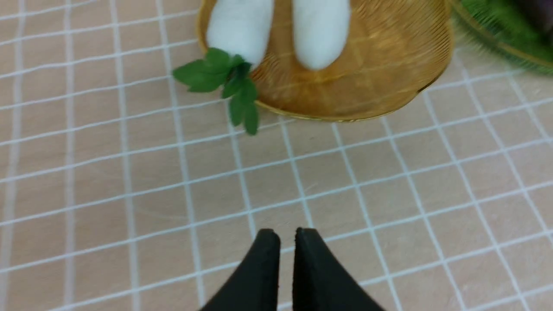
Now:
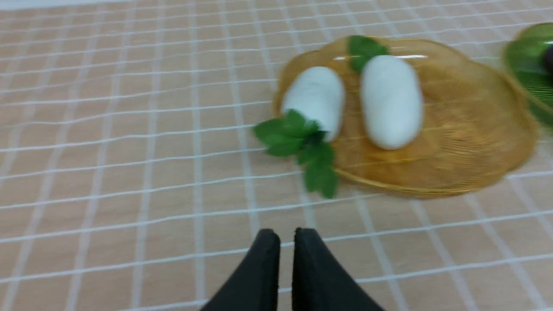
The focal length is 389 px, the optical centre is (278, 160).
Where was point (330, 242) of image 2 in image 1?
[254, 170]
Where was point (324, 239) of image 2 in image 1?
[248, 168]
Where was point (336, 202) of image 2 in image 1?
[261, 129]
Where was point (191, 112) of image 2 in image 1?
[111, 30]
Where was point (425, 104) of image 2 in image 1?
[355, 10]
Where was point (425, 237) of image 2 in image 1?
[339, 158]
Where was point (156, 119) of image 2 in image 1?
[72, 42]
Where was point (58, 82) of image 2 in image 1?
out of view
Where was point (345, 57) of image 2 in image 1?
out of view
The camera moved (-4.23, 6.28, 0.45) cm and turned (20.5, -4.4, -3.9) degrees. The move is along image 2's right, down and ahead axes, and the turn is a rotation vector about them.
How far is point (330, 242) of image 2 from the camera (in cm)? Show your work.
In image 1: (254, 170)
Lens distortion: small
Without the rotation = (254, 170) rotated by (-20.5, 4.4, 3.9) degrees = (278, 316)
Disparity in y = 316 − 242 = 74 px
Pixels from centre = 316 − 160 = 156 px
Depth = (focal length × move down − pixels from centre × move ahead) ÷ disparity = (389 × 6.28 − 156 × 0.45) ÷ 74 = (2442.92 − 70.2) ÷ 74 = 2372.72 ÷ 74 = 32.1 cm
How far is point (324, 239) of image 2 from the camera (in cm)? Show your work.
In image 1: (248, 168)
Lens distortion: small
Without the rotation = (248, 168) rotated by (-20.5, 4.4, 3.9) degrees = (272, 313)
Disparity in y = 313 − 239 = 74 px
Pixels from centre = 313 − 160 = 153 px
Depth = (focal length × move down − pixels from centre × move ahead) ÷ disparity = (389 × 6.28 − 153 × 0.45) ÷ 74 = (2442.92 − 68.85) ÷ 74 = 2374.07 ÷ 74 = 32.1 cm
